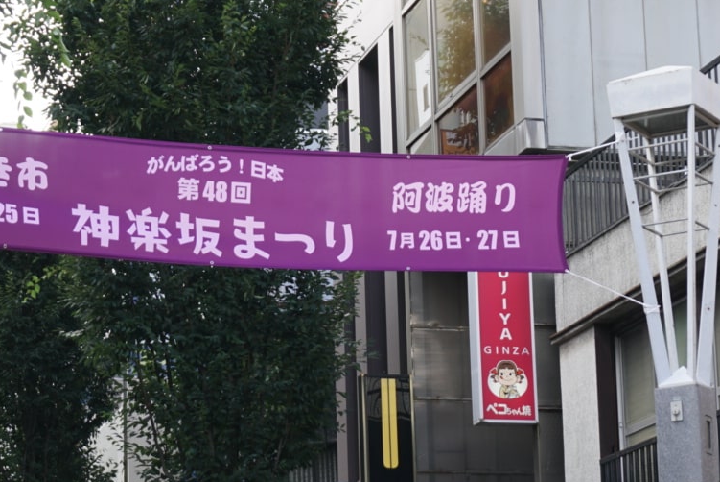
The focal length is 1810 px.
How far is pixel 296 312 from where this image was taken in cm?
2648

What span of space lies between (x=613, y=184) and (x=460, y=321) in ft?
19.2

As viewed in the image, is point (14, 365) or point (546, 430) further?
point (14, 365)

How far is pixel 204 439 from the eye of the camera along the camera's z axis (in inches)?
1020

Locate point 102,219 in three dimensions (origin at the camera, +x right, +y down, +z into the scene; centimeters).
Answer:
(-179, -15, 1255)

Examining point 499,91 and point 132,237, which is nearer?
point 132,237

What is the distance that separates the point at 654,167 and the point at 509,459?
51.9 ft

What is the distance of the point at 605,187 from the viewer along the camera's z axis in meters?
25.5

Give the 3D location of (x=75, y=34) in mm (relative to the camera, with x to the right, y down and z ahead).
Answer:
(-4125, -2990, 26282)

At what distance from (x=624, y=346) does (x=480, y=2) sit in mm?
7021

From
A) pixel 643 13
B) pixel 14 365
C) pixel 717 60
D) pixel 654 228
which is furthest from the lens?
pixel 14 365

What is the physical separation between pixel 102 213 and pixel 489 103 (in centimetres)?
1644

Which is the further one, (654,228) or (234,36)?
(234,36)

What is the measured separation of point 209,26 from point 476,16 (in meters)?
4.74

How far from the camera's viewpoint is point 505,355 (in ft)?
86.4

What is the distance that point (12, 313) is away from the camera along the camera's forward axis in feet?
108

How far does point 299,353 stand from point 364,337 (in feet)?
24.6

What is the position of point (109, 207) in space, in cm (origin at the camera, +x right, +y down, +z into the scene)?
(-173, -23, 1252)

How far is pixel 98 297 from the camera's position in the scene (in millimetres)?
25838

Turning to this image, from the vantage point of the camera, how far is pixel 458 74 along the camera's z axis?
29.8 metres

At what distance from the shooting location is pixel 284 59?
26.9m

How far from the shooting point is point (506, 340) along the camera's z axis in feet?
86.4

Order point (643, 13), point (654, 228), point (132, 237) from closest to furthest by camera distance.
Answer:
point (132, 237) → point (654, 228) → point (643, 13)
